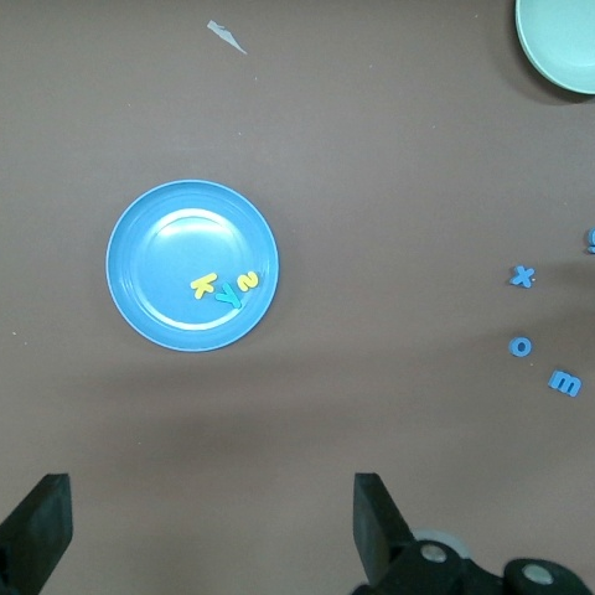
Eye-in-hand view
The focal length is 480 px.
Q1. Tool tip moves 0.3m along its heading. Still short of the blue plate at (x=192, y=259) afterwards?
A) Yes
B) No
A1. A) Yes

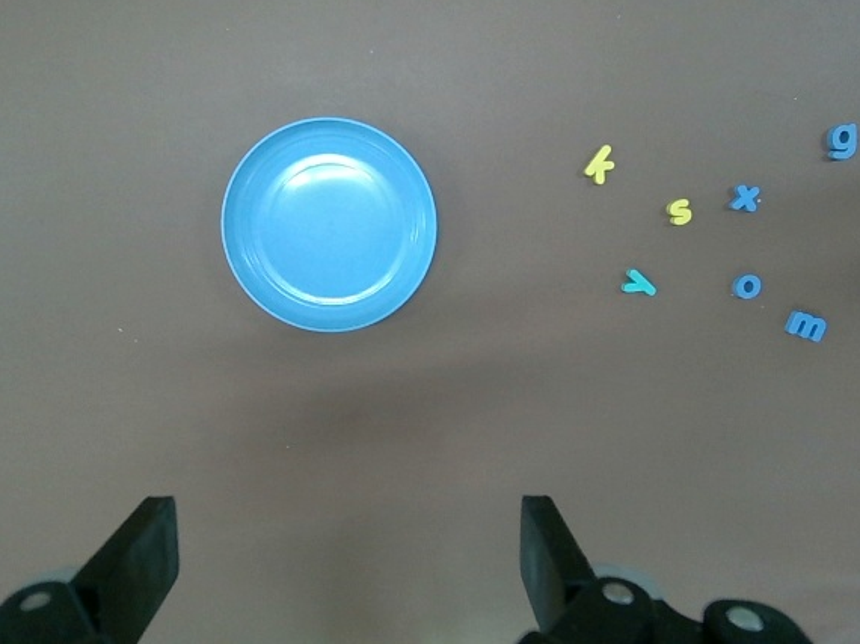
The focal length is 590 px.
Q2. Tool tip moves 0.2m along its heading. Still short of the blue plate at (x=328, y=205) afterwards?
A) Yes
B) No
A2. A) Yes

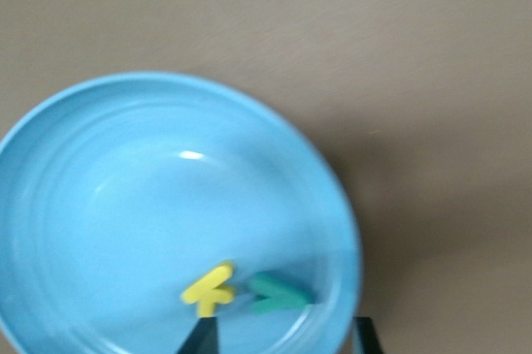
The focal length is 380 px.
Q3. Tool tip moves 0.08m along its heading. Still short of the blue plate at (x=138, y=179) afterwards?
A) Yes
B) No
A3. B) No

